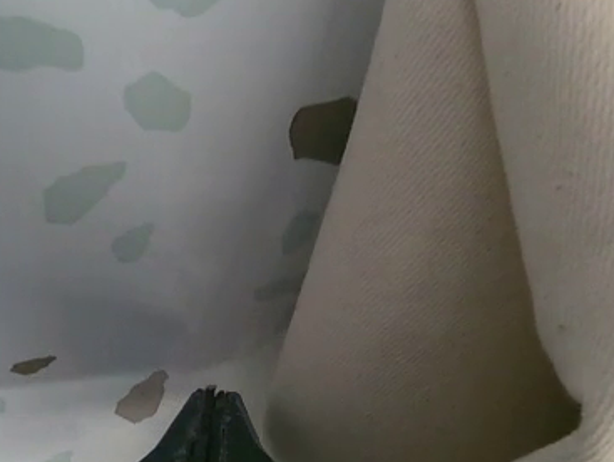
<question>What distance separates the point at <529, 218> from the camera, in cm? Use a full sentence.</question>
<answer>Measured from the camera, the point at <529, 218> is 9.2 cm away.</answer>
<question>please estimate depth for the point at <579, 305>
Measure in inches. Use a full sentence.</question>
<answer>From the lens, the point at <579, 305> is about 3.5 in away.</answer>
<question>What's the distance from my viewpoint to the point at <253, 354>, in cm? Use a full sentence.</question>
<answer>Along the camera's viewing axis, the point at <253, 354> is 16.0 cm out.</answer>
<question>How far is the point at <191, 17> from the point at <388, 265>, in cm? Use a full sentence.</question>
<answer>The segment joining the point at <191, 17> and the point at <388, 265> has a length of 4.9 cm.</answer>
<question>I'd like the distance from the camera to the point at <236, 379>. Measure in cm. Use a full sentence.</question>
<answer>Looking through the camera, the point at <236, 379> is about 16.5 cm away.</answer>
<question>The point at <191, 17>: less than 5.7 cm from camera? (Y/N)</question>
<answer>N</answer>
